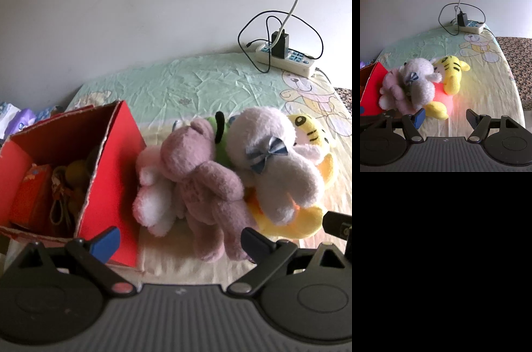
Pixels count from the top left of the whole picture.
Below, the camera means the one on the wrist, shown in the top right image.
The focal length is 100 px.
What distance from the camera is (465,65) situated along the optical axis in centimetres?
24.2

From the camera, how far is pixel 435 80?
0.176 metres

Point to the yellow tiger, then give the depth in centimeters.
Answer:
(451, 79), 20.7 centimeters

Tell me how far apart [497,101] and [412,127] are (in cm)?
22.6

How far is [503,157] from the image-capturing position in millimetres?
36

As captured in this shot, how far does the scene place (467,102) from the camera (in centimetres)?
24.9

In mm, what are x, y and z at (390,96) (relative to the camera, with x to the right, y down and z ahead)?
(-143, 28, 220)

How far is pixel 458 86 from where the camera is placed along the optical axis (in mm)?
214

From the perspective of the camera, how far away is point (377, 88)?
24.8 cm

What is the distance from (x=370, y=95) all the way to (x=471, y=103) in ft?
0.934

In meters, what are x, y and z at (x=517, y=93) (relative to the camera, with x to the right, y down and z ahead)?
(0.203, 0.021, 0.221)

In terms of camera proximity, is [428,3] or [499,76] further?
[428,3]

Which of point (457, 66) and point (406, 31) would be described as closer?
point (457, 66)

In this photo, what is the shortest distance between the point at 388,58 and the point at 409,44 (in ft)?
0.486

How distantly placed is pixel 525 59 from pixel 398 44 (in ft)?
2.624

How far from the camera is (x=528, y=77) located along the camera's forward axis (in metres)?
0.348

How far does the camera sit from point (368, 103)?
205 mm

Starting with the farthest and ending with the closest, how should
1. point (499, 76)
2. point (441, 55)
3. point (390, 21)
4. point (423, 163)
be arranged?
point (390, 21), point (441, 55), point (499, 76), point (423, 163)
